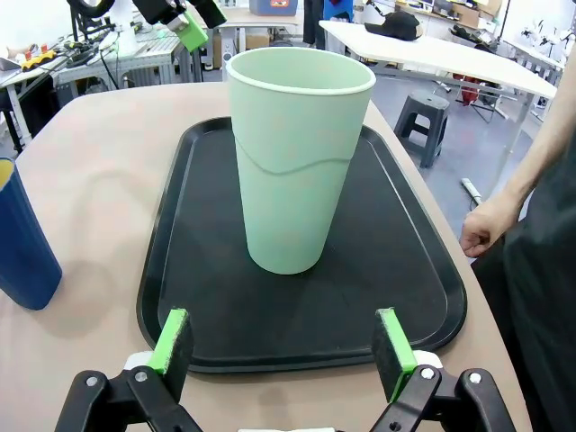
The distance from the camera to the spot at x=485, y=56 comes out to 1.22 meters.
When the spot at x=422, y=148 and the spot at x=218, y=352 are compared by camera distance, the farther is the spot at x=422, y=148.
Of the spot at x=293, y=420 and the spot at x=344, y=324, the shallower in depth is the spot at x=293, y=420.
